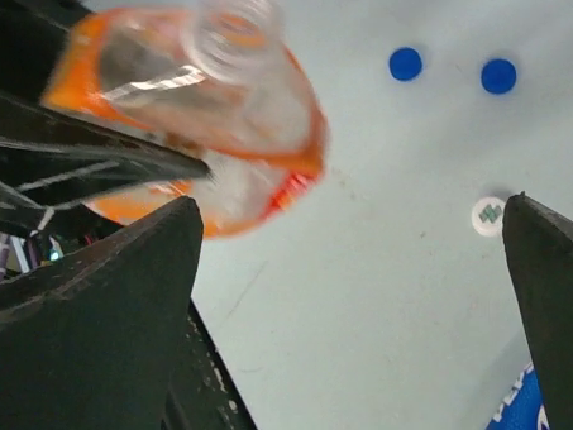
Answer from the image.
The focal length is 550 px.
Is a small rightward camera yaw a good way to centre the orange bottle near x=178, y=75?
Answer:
no
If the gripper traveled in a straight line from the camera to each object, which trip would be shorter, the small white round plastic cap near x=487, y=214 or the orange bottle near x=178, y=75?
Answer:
the orange bottle
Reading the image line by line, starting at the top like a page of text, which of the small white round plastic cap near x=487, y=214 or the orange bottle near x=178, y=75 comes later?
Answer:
the small white round plastic cap
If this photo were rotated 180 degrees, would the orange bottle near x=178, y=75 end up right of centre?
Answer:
yes
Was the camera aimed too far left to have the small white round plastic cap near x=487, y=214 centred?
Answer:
yes
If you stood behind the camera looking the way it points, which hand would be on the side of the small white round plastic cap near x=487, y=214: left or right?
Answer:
right
